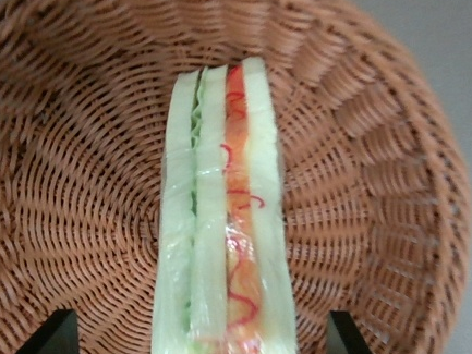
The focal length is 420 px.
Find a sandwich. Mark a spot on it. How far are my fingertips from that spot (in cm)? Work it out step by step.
Where the fingertips would meet: at (205, 316), depth ≈ 16.3 cm
Sandwich: at (221, 241), depth ≈ 15.4 cm
Ahead = object depth - fingertip depth = 15.4 - 16.3 = -0.9 cm
Right of the fingertips ≈ 0.6 cm
Down from the fingertips ≈ -3.0 cm
Straight-line distance = √(ahead² + right² + down²) = √((-0.9)² + 0.6² + (-3.0)²) = 3.2 cm
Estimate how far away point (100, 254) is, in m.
0.259
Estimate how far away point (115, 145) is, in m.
0.244
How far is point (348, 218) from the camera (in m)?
0.247
